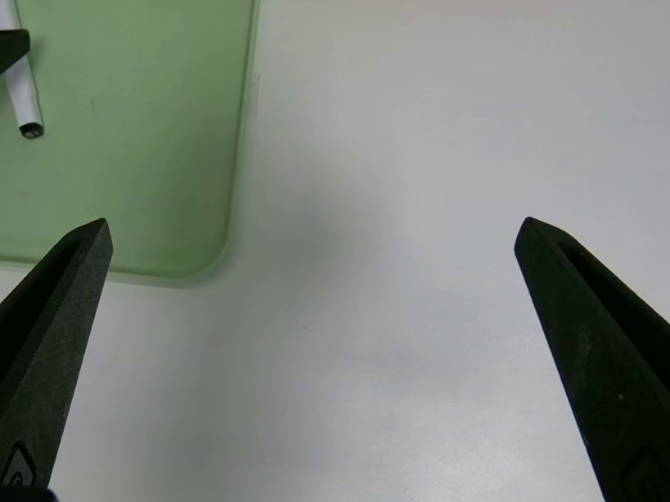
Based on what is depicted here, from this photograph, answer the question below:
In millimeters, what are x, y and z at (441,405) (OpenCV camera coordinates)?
(59, 87, 308)

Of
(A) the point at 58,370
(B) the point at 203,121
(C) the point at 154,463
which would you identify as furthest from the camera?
(B) the point at 203,121

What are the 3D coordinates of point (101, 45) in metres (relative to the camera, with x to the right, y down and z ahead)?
(-0.158, -0.140, 0.344)

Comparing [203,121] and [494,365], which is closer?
[494,365]

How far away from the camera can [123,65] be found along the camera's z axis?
0.342 meters

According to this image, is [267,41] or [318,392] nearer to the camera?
[318,392]

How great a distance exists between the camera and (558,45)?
34.0 cm

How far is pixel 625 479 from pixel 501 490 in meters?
0.245

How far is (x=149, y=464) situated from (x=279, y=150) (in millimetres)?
208

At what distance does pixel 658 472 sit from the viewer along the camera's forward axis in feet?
0.245

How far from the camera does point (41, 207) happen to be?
1.078ft

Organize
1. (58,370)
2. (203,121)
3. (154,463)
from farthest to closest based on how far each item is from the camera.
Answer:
1. (203,121)
2. (154,463)
3. (58,370)

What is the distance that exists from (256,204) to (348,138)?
0.230 feet

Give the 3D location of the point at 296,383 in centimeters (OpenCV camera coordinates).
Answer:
(-2.3, 7.8, 31.1)

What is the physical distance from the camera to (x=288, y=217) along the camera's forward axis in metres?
0.326

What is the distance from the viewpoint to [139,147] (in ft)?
1.094

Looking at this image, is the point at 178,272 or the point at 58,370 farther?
the point at 178,272

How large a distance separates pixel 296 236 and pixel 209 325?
7.6cm

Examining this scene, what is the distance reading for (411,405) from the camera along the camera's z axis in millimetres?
308

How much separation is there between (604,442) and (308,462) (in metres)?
0.243

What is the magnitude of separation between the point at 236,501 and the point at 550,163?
0.270 metres

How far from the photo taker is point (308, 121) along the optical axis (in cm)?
33.5

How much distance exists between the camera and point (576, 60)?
0.338m
